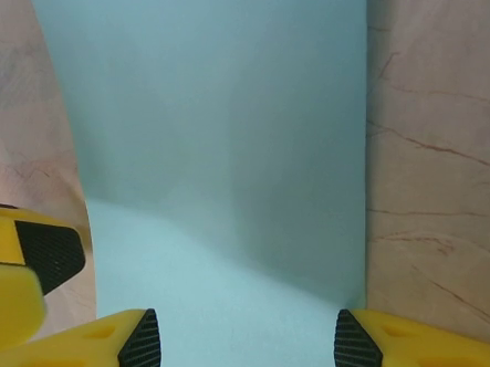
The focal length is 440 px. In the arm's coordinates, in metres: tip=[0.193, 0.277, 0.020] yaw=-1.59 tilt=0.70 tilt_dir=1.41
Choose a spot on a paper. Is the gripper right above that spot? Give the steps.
Paper: pixel (205, 20)
Spot straight below the gripper: (284, 300)
Gap right in the picture ≈ -0.020 m
Gap up in the picture ≈ 0.063 m
Picture right, in the arm's axes = (cos(yaw), sin(yaw)) = (cos(-1.59), sin(-1.59)) = (-0.019, -1.000)
Picture up, in the arm's axes = (-sin(yaw), cos(yaw)) = (1.000, -0.019)
Move = gap right · picture right + gap up · picture up = -0.020 · (-0.019, -1.000) + 0.063 · (1.000, -0.019) = (0.063, 0.019) m
New position = tip + move = (0.193, 0.277) + (0.063, 0.019) = (0.256, 0.296) m
Distance to move = √(0.063² + 0.019²) = 0.066 m
Lined up (within 0.02 m)? 0.066 ≥ 0.02, so no
